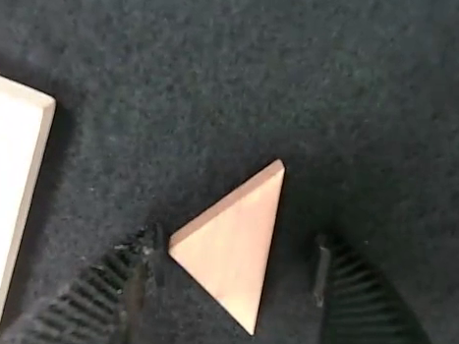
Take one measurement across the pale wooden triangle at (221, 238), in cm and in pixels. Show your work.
Real size ≈ 2.4 cm
Edge pixels: (177, 230), (270, 248)
Size in pixels = √((270 − 177)² + (248 − 230)²) = 95 px
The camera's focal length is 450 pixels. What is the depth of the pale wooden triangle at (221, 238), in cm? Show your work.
Depth = focal length × real size / size in pixels = 450 × 2.4 / 95 = 11.4 cm
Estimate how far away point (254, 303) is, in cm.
12.3
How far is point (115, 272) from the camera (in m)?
0.10
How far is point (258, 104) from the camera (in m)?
0.10
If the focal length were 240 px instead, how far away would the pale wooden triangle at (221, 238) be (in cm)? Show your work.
Depth = focal length × real size / size in pixels = 240 × 2.4 / 95 = 6.1 cm
